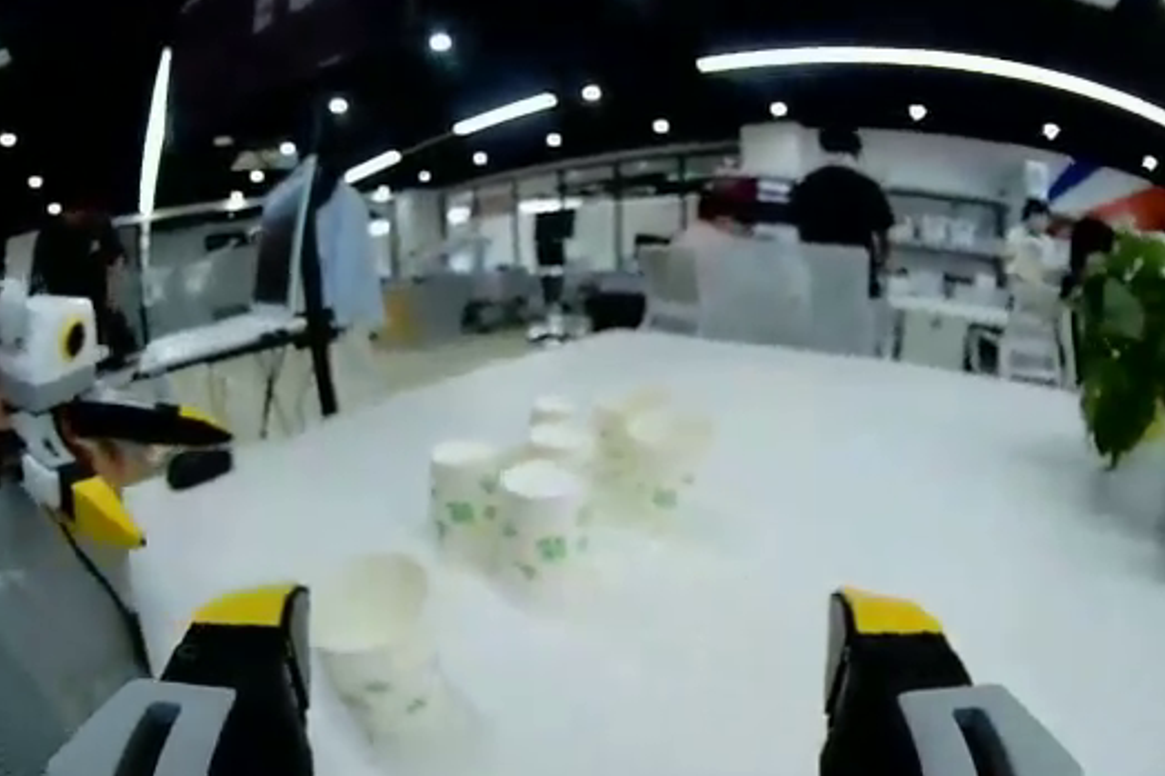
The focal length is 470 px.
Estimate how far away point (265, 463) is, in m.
0.500
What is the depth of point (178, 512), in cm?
36.9
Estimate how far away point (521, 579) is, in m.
0.283
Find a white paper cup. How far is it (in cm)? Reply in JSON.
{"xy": [545, 514], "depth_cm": 26.7}
